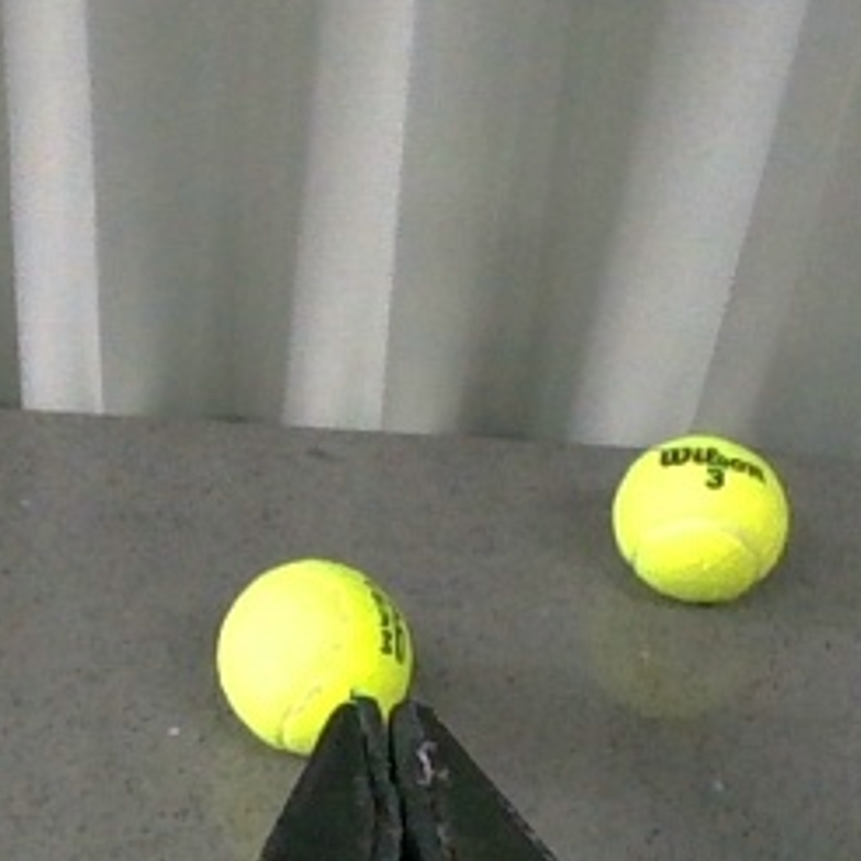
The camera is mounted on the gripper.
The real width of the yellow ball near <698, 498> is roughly 0.068 m.
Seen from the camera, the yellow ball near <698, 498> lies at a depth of 0.557 m.
